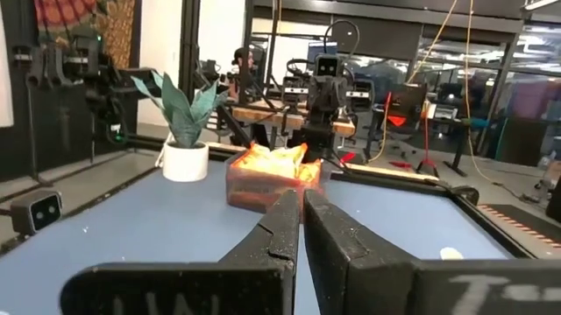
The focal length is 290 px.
range offset the spot at (x=492, y=95) behind the spot at (x=138, y=142) - 3.86 m
Euclidean distance the spot at (x=138, y=142) to the spot at (x=40, y=136) - 2.27 m
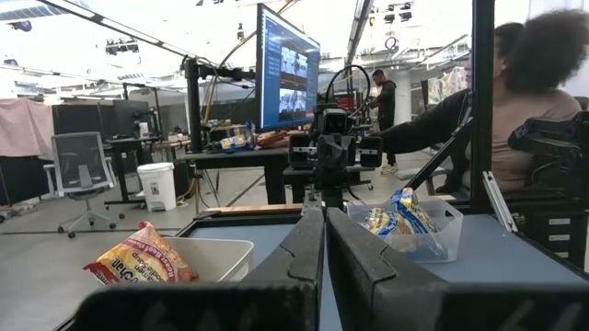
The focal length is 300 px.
range offset the spot at (x=91, y=236) behind the spot at (x=565, y=204) - 2.44 m
Euclidean distance the spot at (x=41, y=69) to the spot at (x=289, y=131) - 5.25 m
